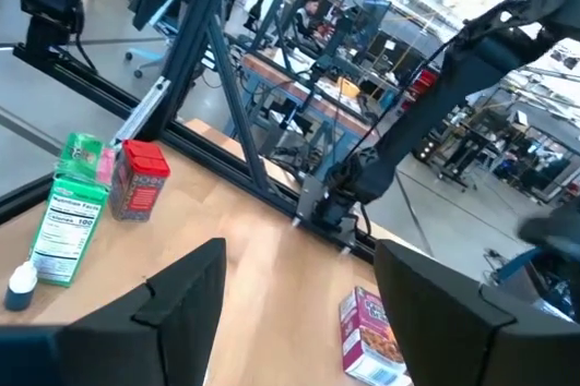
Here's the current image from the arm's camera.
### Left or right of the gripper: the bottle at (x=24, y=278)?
Left.

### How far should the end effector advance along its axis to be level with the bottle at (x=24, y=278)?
142 mm.

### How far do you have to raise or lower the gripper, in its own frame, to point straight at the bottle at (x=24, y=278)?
106 mm down.

